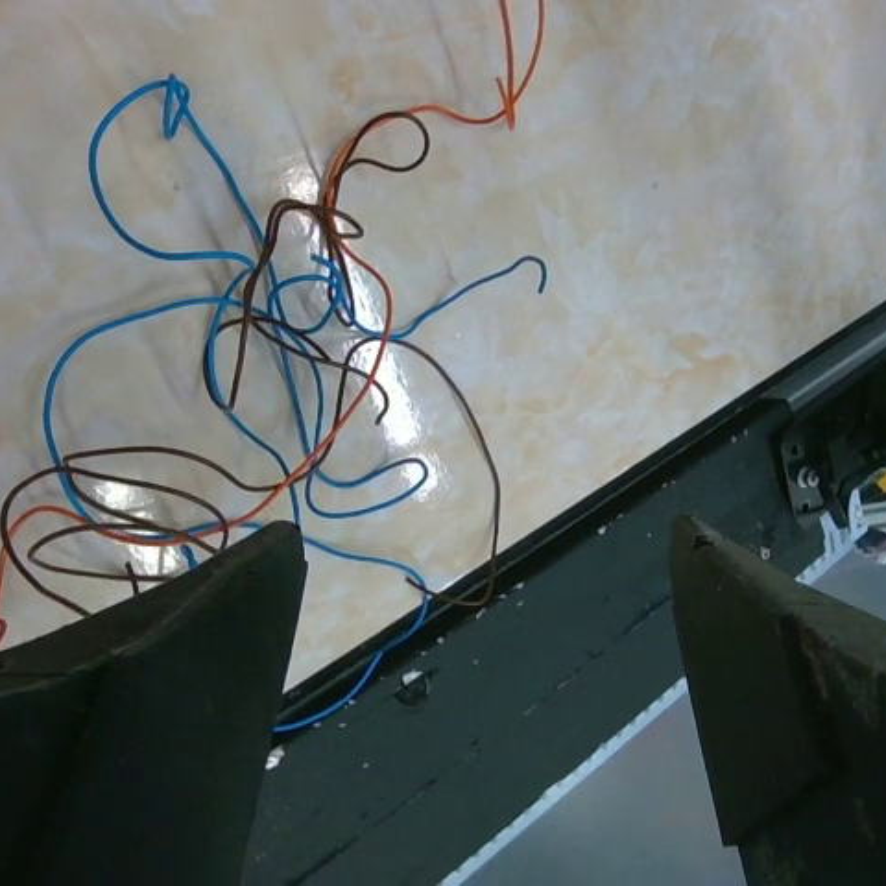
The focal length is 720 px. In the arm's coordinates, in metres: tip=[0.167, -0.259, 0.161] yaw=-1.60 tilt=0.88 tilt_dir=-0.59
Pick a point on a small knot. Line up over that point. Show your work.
Small knot: at (176, 109)
Spot straight below the gripper: (277, 443)
Offset right in the picture ≈ -0.029 m
Offset up in the picture ≈ 0.115 m
Picture right, in the arm's axes = (cos(yaw), sin(yaw)) = (cos(-1.60), sin(-1.60)) = (-0.029, -1.000)
Picture up, in the arm's axes = (-sin(yaw), cos(yaw)) = (1.000, -0.029)
Move = offset right * picture right + offset up * picture up = -0.029 * (-0.029, -1.000) + 0.115 * (1.000, -0.029) = (0.116, 0.026) m
Target = tip + move = (0.167, -0.259) + (0.116, 0.026) = (0.283, -0.233) m
Distance to move = sqrt(0.116^2 + 0.026^2) = 0.119 m
Lined up before the move (within 0.02 m)? 0.119 >= 0.02, so no
